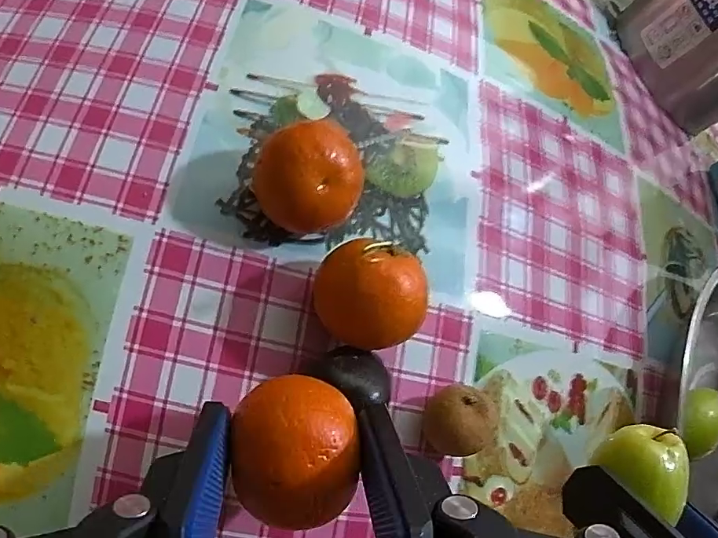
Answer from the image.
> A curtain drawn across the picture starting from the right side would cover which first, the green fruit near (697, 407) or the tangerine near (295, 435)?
the green fruit
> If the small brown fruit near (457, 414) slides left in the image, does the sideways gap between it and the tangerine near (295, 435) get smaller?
yes
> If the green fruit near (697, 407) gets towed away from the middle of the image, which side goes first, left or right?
right
